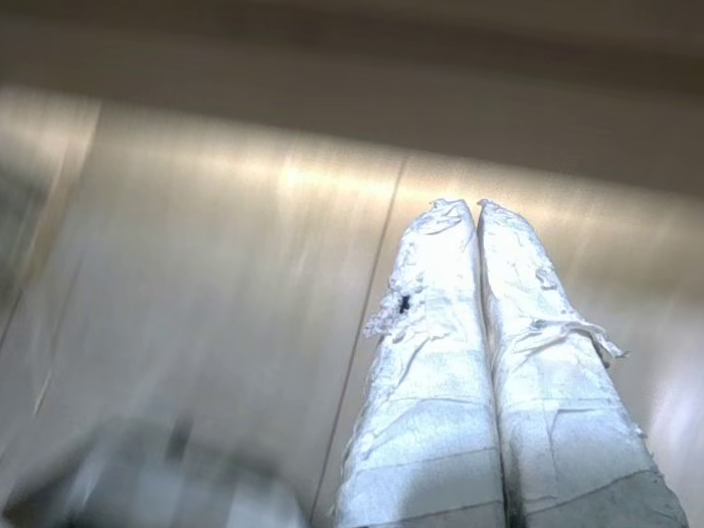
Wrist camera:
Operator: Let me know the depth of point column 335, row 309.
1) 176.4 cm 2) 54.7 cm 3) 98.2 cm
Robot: 3
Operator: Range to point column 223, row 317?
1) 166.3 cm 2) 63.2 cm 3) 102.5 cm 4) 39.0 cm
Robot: 3
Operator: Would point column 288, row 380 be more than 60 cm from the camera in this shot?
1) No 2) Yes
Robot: 2
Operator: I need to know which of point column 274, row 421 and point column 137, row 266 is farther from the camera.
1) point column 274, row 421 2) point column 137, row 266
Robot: 2
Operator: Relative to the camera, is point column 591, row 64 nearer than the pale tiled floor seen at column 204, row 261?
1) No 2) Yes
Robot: 2
